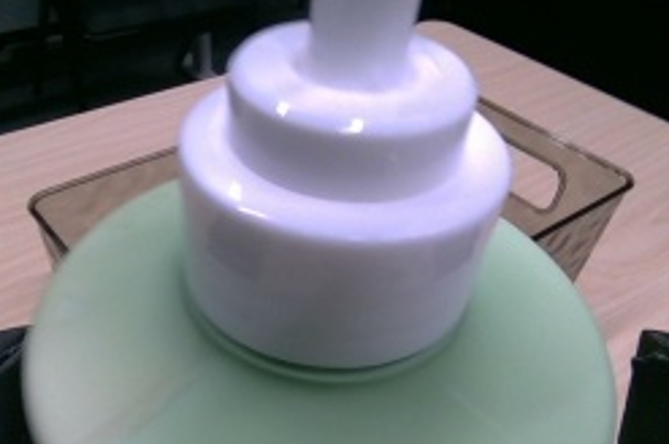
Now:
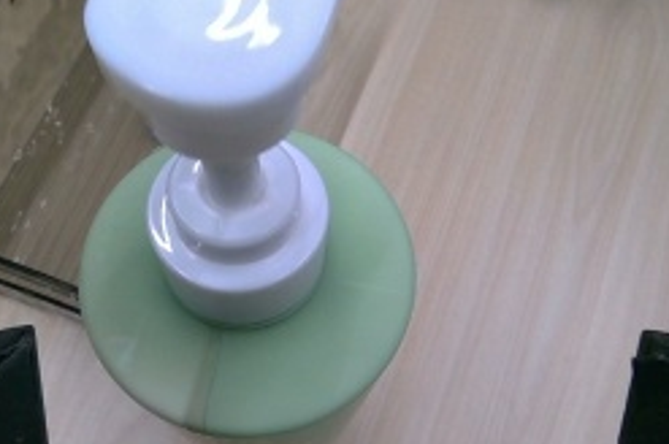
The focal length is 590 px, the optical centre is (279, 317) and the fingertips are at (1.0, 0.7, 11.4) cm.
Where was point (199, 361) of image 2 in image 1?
[152, 381]
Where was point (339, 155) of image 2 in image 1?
[530, 247]
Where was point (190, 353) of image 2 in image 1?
[147, 360]
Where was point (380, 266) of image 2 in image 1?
[542, 419]
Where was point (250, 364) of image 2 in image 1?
[220, 422]
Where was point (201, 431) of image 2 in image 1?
out of view
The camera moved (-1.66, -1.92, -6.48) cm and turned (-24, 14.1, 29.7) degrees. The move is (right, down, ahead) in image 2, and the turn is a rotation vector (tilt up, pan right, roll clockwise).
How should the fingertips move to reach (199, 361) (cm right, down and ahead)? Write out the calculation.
In image 1: (152, 381)
Lens distortion: small
With the camera's turn undone = (152, 381) rotated by (24, -14.1, -29.7) degrees = (-23, 236)
Shift in x = -23 − 199 = -222 px
Pixels from centre = -23 − 279 = -302 px
Depth = (focal length × move right − pixels from centre × move ahead) ÷ shift = (590 × (-1.66) − (-302) × (-6.48)) ÷ (-222) = (-979.4 − 1956.96) ÷ (-222) = -2936.36 ÷ (-222) = 13.2 cm
Right of the camera = (x − centre x) × depth ÷ focal length = (199 − 279) × 13.2 ÷ 590 = -1.8 cm
Down from the camera = (y − centre y) × depth ÷ focal length = (361 − 317) × 13.2 ÷ 590 = 1.0 cm
From the fingertips = (right, down, depth) − fingertips = (-1.8, 1.0, 13.2) − (1.0, 0.7, 11.4) = (-2.8, 0.3, 1.8) cm
Is that point where the fingertips would close? no
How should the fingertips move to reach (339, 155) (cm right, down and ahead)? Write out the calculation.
In image 1: (530, 247)
Lens distortion: small
With the camera's turn undone = (530, 247) rotated by (24, -14.1, -29.7) degrees = (264, -109)
Shift in y = -109 − 155 = -264 px
Pixels from centre = -109 − 317 = -426 px
Depth = (focal length × move down − pixels from centre × move ahead) ÷ shift = (590 × (-1.92) − (-426) × (-6.48)) ÷ (-264) = (-1132.8 − 2760.48) ÷ (-264) = -3893.28 ÷ (-264) = 14.7 cm
Right of the camera = (x − centre x) × depth ÷ focal length = (339 − 279) × 14.7 ÷ 590 = 1.5 cm
Down from the camera = (y − centre y) × depth ÷ focal length = (155 − 317) × 14.7 ÷ 590 = -4.0 cm
From the fingertips = (right, down, depth) − fingertips = (1.5, -4.0, 14.7) − (1.0, 0.7, 11.4) = (0.5, -4.7, 3.3) cm
Is that point where the fingertips would close? no
